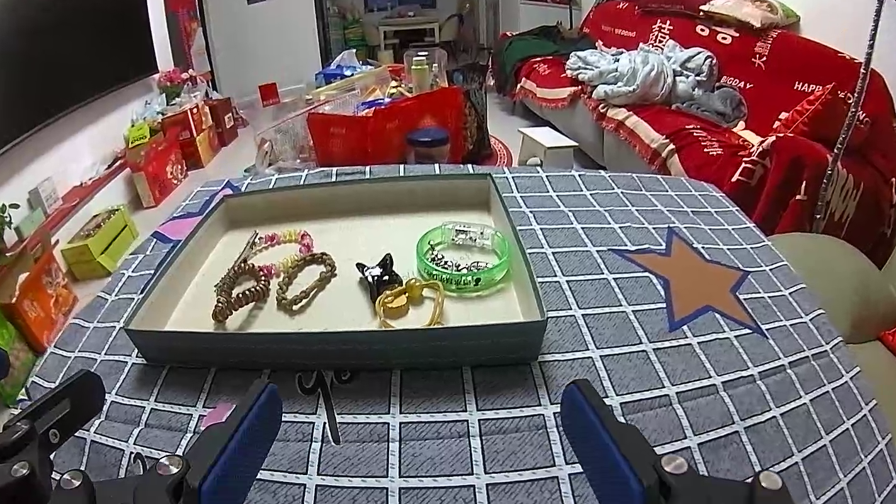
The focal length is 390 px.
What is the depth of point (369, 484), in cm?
17.4
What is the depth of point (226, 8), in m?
3.378
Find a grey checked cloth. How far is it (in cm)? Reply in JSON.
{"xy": [459, 460], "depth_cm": 18.2}
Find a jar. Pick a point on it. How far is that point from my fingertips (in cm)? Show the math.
Where the fingertips would meet: at (422, 388), depth: about 12.9 cm
Jar: at (427, 142), depth: about 72.9 cm
Forward = object depth - fingertip depth = 72.9 - 12.9 = 60.0 cm
Right of the fingertips: about 1.6 cm
Down from the fingertips: about -31.0 cm
Distance = sqrt(forward^2 + right^2 + down^2) = sqrt(60.0^2 + 1.6^2 + (-31.0)^2) = 67.6 cm
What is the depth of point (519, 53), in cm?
227.0
